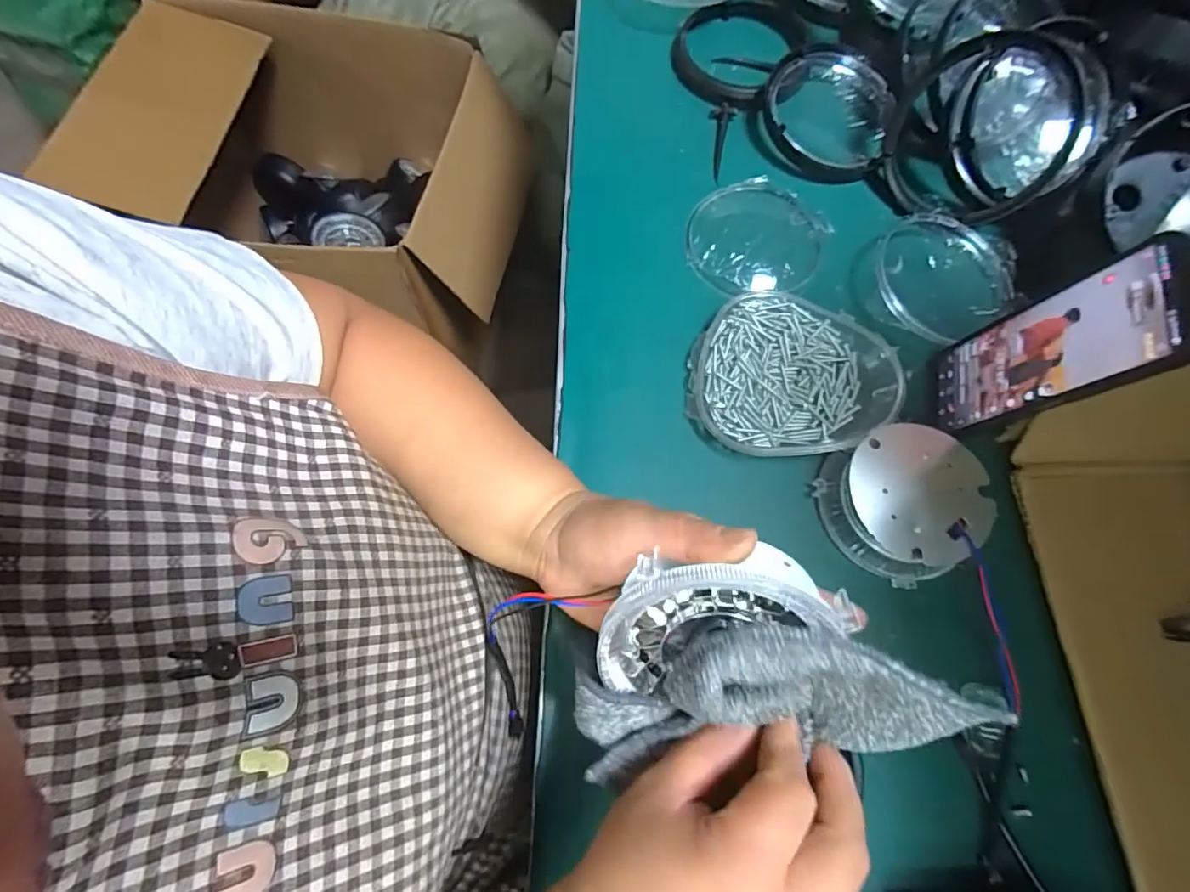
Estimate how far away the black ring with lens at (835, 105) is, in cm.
50.3
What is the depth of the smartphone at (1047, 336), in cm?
34.4
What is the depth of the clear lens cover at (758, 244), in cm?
47.5
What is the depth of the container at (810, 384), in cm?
41.1
